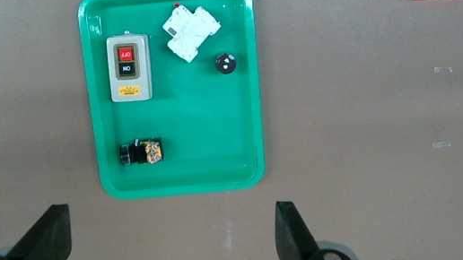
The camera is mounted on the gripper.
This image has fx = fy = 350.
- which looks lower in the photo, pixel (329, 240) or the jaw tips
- Pixel (329, 240).
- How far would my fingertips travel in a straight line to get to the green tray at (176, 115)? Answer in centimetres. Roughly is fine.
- 41cm.
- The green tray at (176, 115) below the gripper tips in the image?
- No.
